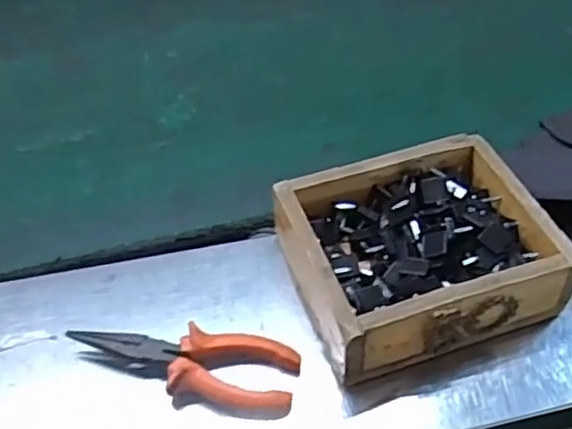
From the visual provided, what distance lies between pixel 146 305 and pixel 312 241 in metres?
0.14

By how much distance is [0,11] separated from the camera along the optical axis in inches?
34.19

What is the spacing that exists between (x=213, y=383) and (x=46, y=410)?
11.6 cm

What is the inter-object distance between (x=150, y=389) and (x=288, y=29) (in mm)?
499

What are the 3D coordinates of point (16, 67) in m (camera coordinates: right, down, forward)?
(-0.314, -0.172, 0.782)

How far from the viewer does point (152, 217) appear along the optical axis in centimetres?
59.8

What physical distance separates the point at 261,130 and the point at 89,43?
292mm

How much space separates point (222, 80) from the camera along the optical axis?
2.384ft

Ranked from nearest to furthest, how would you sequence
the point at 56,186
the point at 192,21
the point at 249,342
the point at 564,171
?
the point at 249,342 < the point at 564,171 < the point at 56,186 < the point at 192,21

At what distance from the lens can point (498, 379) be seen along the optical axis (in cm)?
45.2

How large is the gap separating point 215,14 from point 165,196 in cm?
32.4

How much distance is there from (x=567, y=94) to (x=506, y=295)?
336 millimetres

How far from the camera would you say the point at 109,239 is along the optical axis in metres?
0.58

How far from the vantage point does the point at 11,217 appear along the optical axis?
1.989 ft

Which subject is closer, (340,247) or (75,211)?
(340,247)

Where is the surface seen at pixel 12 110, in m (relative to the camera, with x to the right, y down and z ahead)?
(-0.295, -0.112, 0.724)

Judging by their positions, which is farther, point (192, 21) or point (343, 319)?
point (192, 21)

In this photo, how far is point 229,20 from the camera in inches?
32.38

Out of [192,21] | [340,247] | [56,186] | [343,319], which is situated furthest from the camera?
[192,21]

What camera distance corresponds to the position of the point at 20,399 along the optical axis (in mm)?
451

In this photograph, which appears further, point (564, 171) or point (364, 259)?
point (564, 171)

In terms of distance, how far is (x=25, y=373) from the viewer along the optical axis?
1.522 feet

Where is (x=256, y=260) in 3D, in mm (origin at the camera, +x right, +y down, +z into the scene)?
(-24, 36, 525)
